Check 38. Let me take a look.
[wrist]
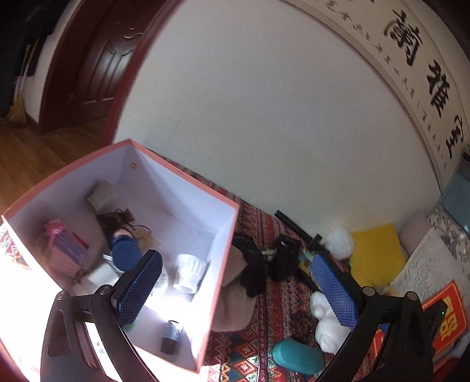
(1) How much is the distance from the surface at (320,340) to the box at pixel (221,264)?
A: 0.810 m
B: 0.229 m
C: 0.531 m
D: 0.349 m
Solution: D: 0.349 m
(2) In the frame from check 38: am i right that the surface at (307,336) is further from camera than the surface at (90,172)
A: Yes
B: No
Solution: A: Yes
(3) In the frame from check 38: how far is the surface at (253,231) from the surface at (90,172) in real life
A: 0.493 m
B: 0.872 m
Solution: A: 0.493 m
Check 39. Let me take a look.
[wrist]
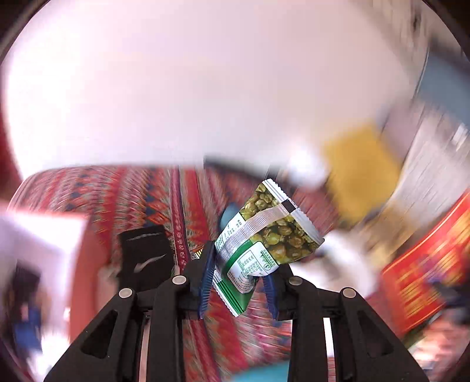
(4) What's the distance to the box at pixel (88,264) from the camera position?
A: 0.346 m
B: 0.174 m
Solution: B: 0.174 m
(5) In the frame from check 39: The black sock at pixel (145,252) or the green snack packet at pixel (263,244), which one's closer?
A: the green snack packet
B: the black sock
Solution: A: the green snack packet
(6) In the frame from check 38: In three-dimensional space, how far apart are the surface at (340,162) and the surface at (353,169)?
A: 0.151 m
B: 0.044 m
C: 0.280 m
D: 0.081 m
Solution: D: 0.081 m
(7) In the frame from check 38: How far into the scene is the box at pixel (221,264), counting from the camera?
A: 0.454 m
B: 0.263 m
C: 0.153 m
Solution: B: 0.263 m
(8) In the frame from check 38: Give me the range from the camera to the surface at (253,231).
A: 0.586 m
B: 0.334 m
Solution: A: 0.586 m
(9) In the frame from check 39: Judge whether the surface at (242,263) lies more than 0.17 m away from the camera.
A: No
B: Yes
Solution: A: No
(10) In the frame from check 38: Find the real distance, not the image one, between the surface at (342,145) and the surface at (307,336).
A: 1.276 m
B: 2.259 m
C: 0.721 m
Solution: C: 0.721 m
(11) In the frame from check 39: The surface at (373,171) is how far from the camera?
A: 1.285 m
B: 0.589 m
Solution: B: 0.589 m
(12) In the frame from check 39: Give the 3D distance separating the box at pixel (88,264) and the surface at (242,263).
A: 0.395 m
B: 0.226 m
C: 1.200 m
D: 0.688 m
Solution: B: 0.226 m
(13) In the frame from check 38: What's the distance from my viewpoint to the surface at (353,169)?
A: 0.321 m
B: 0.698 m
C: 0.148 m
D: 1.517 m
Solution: B: 0.698 m
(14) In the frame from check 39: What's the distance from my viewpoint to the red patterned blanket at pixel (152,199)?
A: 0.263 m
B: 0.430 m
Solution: B: 0.430 m
